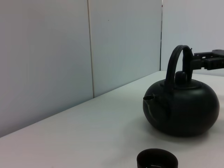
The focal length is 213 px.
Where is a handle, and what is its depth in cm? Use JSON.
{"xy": [175, 66], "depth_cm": 35.4}
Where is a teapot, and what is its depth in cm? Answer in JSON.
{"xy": [182, 110], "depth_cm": 34.7}
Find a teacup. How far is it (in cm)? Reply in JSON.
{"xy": [156, 161], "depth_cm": 29.1}
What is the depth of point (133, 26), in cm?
69.3
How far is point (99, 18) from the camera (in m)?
0.57
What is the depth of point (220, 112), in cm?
46.7
